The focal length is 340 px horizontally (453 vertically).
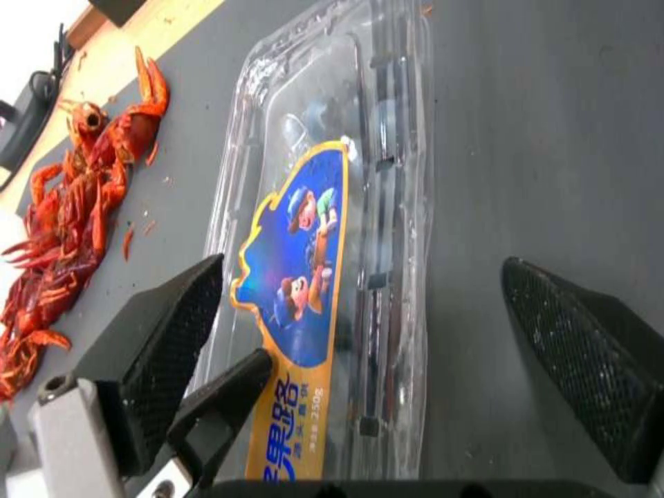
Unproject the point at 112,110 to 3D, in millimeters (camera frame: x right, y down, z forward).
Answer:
(-255, -119, 383)

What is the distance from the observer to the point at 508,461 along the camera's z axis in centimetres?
11.0

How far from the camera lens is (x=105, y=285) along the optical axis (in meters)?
0.28

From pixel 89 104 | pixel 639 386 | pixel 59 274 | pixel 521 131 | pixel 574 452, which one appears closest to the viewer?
pixel 639 386

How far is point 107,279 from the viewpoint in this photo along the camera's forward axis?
0.916 feet

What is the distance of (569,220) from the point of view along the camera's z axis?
0.389 ft

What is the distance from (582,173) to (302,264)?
0.358 feet

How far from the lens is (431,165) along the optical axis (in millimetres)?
153

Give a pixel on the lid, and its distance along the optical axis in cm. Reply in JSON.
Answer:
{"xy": [311, 228], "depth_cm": 14.9}

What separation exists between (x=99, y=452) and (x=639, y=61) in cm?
18.3

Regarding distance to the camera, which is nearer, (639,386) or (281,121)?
(639,386)

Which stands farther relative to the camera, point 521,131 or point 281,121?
point 281,121

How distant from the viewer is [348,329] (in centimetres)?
14.3

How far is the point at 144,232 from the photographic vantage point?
0.884 feet

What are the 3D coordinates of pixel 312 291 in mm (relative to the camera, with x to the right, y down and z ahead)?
(-9, 13, 142)

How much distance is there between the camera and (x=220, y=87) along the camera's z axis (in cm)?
27.3

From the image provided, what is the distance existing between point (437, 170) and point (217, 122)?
0.18 meters

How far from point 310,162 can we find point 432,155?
0.06 m
